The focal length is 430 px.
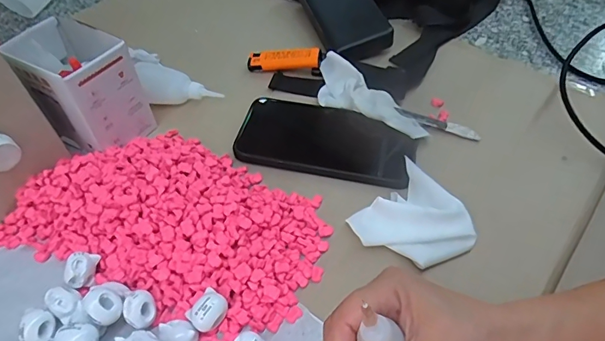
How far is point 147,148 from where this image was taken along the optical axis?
0.376 m

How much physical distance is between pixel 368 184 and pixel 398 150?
5.6 centimetres

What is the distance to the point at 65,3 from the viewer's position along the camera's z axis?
0.595 meters

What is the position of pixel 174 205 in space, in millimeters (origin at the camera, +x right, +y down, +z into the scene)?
(-96, 26, 324)

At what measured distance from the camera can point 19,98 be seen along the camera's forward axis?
0.329m

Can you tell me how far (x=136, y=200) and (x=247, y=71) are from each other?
0.211m

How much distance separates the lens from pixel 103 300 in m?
0.288

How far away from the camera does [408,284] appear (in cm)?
24.3

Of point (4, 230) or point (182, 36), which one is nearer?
point (4, 230)

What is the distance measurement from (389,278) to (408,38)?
1.150ft

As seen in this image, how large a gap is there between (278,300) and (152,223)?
109 millimetres

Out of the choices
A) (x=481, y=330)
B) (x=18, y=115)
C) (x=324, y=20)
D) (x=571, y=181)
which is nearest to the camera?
(x=481, y=330)

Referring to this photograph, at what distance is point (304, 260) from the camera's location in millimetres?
329

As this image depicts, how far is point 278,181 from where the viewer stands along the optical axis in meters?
0.386

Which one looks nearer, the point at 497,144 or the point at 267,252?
the point at 267,252

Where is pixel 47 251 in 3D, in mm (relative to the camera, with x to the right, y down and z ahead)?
(-203, 65, 345)

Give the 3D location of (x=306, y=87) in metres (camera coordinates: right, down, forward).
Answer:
(0.004, -0.088, 0.460)

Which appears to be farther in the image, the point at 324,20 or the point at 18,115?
the point at 324,20

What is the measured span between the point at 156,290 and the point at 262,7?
1.343 feet

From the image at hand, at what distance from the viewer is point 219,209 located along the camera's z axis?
330 millimetres

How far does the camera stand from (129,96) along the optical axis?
38.5cm

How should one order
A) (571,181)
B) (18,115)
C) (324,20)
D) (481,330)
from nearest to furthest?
(481,330), (18,115), (571,181), (324,20)

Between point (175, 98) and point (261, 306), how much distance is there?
24.4 cm
